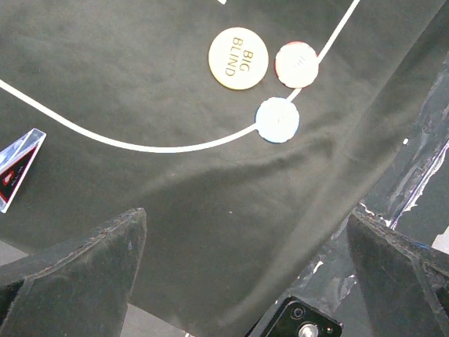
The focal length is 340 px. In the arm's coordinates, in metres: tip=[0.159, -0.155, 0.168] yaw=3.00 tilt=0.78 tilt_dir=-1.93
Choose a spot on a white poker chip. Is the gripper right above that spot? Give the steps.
White poker chip: at (296, 59)
Spot straight below the gripper: (211, 177)
Error right in the picture ~ 0.075 m
Error up in the picture ~ 0.103 m
Picture right, in the arm's axes = (cos(yaw), sin(yaw)) = (cos(3.00), sin(3.00)) = (-0.990, 0.141)
Picture up, in the arm's axes = (-sin(yaw), cos(yaw)) = (-0.141, -0.990)
Move = error right * picture right + error up * picture up = 0.075 * (-0.990, 0.141) + 0.103 * (-0.141, -0.990) = (-0.089, -0.091) m
Goal = tip + move = (0.159, -0.155) + (-0.089, -0.091) = (0.070, -0.246) m
Length of the move = sqrt((-0.089)**2 + (-0.091)**2) = 0.127 m
Lined up (within 0.02 m)? 0.127 >= 0.02, so no
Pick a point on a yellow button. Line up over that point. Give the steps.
Yellow button: at (238, 59)
Spot straight below the gripper: (211, 177)
Error right in the picture ~ 0.023 m
Error up in the picture ~ 0.100 m
Picture right, in the arm's axes = (cos(yaw), sin(yaw)) = (cos(3.00), sin(3.00)) = (-0.990, 0.141)
Picture up, in the arm's axes = (-sin(yaw), cos(yaw)) = (-0.141, -0.990)
Move = error right * picture right + error up * picture up = 0.023 * (-0.990, 0.141) + 0.100 * (-0.141, -0.990) = (-0.037, -0.096) m
Goal = tip + move = (0.159, -0.155) + (-0.037, -0.096) = (0.122, -0.251) m
Length of the move = sqrt((-0.037)**2 + (-0.096)**2) = 0.103 m
Lined up before moving (within 0.02 m)? 0.103 >= 0.02, so no
